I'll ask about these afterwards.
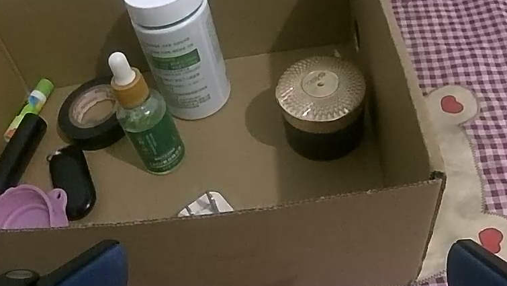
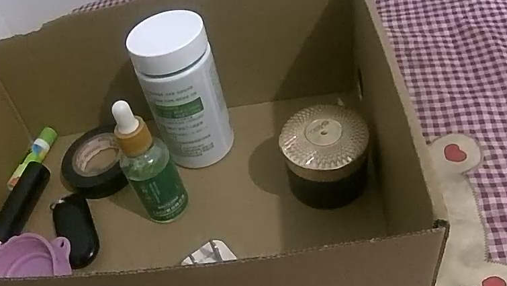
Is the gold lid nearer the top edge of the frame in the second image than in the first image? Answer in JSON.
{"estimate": "no"}

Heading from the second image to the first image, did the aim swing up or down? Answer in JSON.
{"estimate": "down"}

